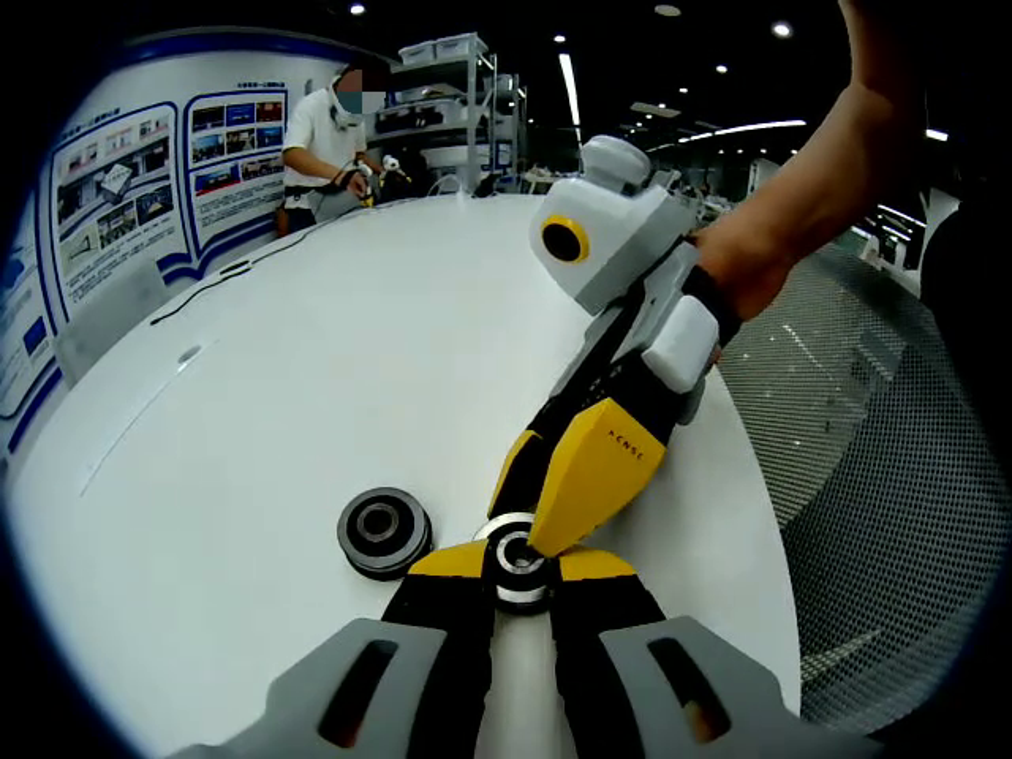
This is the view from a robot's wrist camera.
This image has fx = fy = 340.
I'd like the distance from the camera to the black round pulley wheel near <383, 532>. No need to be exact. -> Looks like 12 centimeters.
